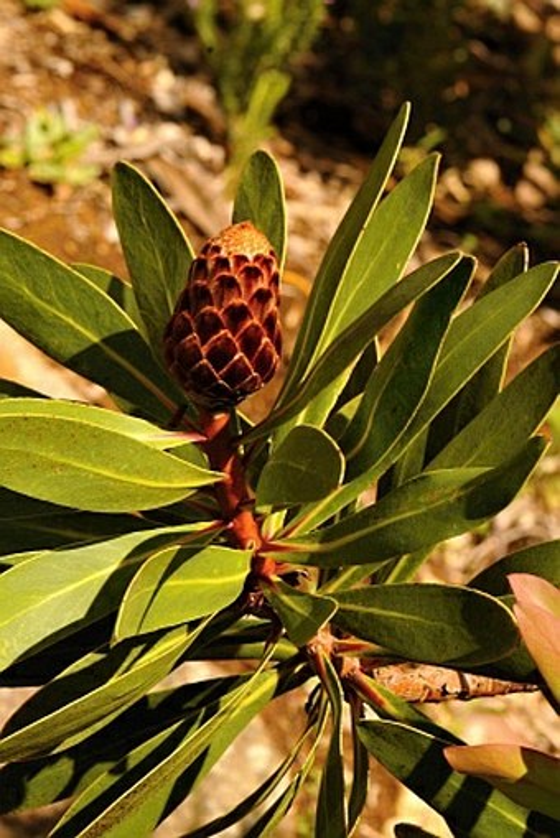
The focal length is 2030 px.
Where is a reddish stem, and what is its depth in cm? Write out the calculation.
Pixel: (231, 483)
Edge pixels: (211, 414), (257, 572)
Size in the image = sqrt((257 - 211)^2 + (572 - 414)^2) = 165 px
Real size: about 4.9 cm
Depth = focal length * real size / size in the image = 2030 * 4.9 / 165 = 60.3 cm
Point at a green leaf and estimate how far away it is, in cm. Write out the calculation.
Pixel: (341, 256)
Edge pixels: (279, 404), (407, 104)
Size in the image = sqrt((407 - 279)^2 + (404 - 104)^2) = 326 px
Real size: about 8.8 cm
Depth = focal length * real size / size in the image = 2030 * 8.8 / 326 = 54.8 cm
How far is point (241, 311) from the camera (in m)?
0.55
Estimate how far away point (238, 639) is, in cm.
67.8
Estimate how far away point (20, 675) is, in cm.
64.6
